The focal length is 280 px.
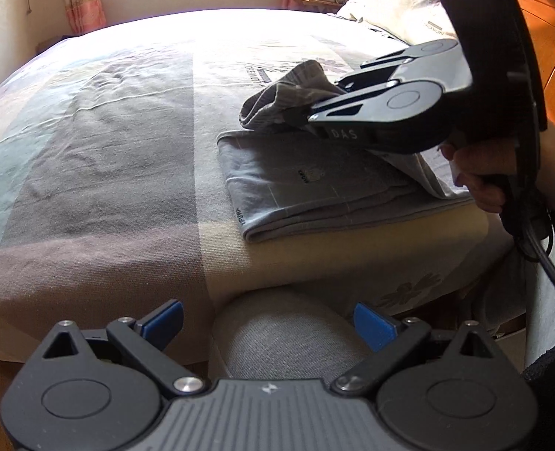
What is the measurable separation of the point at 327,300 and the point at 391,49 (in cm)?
96.0

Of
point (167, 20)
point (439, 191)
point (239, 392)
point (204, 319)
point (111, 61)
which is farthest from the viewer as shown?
point (167, 20)

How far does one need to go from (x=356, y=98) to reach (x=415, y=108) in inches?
1.83

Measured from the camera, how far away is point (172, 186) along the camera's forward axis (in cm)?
25.0

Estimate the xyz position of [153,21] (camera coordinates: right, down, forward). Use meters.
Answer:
(-0.586, -0.998, 0.955)

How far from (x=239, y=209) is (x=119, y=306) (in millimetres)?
129

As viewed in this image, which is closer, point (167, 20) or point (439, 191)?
point (439, 191)

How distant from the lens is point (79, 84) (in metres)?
0.415

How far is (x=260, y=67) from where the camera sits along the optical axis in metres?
0.472

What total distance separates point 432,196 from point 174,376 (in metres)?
0.297

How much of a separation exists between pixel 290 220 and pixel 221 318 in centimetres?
9.9

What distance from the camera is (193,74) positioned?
1.385ft

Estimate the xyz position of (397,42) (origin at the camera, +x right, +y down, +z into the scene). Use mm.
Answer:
(539, -821, 942)

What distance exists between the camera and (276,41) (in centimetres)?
62.2

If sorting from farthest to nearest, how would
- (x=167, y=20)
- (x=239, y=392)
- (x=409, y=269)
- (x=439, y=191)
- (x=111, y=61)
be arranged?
(x=167, y=20) > (x=111, y=61) > (x=409, y=269) > (x=439, y=191) > (x=239, y=392)

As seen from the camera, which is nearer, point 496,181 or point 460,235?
point 496,181

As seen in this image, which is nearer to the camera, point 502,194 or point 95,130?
point 502,194

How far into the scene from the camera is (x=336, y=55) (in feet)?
1.932

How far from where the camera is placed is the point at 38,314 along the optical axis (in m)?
0.166

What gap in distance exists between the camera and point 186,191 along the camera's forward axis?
0.248 m

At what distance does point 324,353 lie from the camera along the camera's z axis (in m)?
0.187

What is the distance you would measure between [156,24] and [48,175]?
1.042 metres

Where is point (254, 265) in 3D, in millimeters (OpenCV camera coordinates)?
(-18, 31, 216)
